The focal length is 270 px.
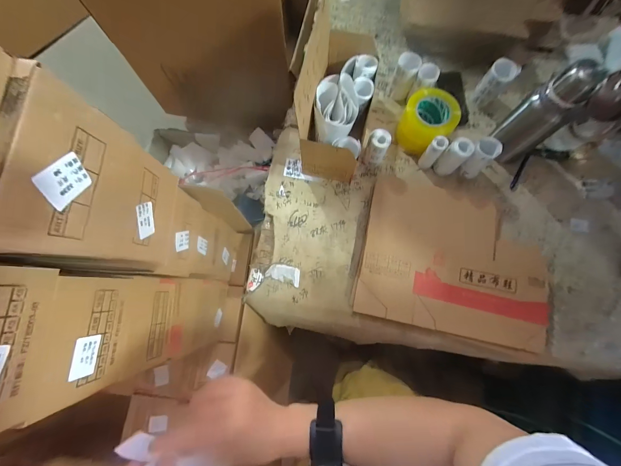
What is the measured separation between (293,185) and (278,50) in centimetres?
68.0

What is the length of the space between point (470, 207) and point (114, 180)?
0.726 metres

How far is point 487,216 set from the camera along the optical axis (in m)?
0.674

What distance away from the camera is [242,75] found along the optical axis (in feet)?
3.585

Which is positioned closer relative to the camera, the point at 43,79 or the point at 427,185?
the point at 43,79

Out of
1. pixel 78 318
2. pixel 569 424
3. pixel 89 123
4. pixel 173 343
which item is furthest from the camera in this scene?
pixel 569 424

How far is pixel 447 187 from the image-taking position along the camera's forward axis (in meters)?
0.701

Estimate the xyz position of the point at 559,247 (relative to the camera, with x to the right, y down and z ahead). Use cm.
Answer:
(60.9, 3.5, 66.5)

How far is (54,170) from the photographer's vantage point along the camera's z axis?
0.202 m

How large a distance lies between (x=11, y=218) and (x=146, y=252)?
156 millimetres

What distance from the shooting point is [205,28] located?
3.176 ft

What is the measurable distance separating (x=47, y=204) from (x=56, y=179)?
20 mm

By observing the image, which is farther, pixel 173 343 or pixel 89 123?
pixel 173 343

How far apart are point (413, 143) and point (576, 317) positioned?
1.870ft

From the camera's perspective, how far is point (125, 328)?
1.110ft

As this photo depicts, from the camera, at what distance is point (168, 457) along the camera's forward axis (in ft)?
0.920

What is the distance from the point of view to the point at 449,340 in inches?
24.58

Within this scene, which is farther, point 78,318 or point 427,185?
point 427,185

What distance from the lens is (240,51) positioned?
3.421 ft

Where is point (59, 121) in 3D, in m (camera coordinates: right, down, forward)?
(-0.187, -0.083, 0.202)

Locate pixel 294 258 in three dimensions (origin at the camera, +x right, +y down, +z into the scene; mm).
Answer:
(-39, 61, 647)

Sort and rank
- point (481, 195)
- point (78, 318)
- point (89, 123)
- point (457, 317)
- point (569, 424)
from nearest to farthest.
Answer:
1. point (89, 123)
2. point (78, 318)
3. point (457, 317)
4. point (481, 195)
5. point (569, 424)

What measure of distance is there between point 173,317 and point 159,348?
0.165 ft
